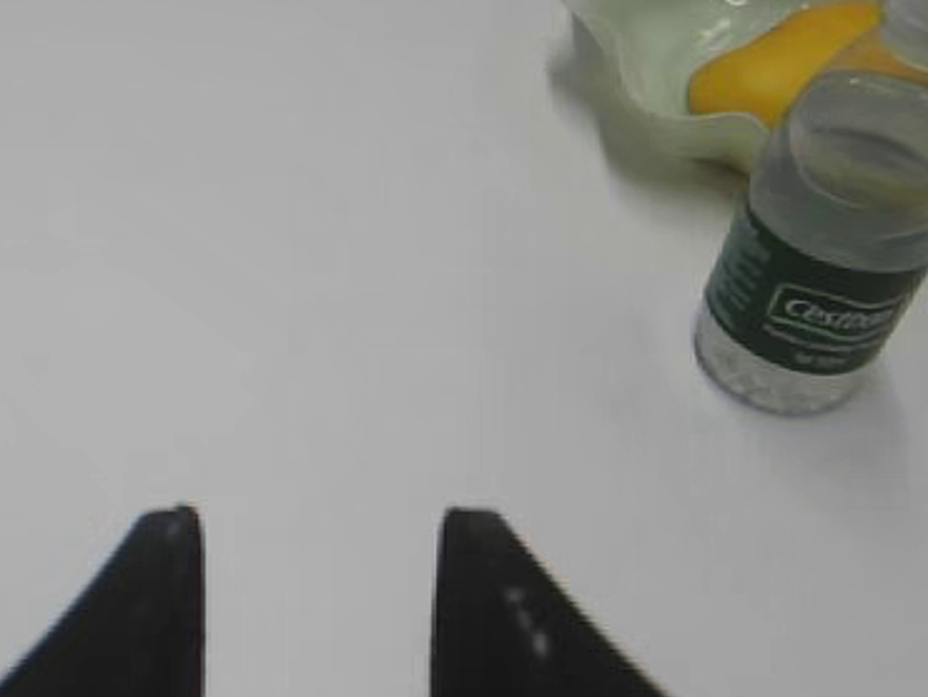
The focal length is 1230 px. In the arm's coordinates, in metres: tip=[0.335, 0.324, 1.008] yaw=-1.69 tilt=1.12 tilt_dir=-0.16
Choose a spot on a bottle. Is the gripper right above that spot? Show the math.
Bottle: pixel (841, 186)
Where the gripper would land: below the picture
Offset right in the picture ≈ 0.177 m
Offset up in the picture ≈ 0.218 m
Picture right, in the arm's axes = (cos(yaw), sin(yaw)) = (cos(-1.69), sin(-1.69)) = (-0.119, -0.993)
Picture up, in the arm's axes = (-sin(yaw), cos(yaw)) = (0.993, -0.119)
Move = offset right * picture right + offset up * picture up = 0.177 * (-0.119, -0.993) + 0.218 * (0.993, -0.119) = (0.195, -0.202) m
Target = tip + move = (0.335, 0.324) + (0.195, -0.202) = (0.530, 0.122) m
Distance to move = sqrt(0.195^2 + (-0.202)^2) = 0.281 m
Lined up (within 0.02 m)? 0.281 >= 0.02, so no
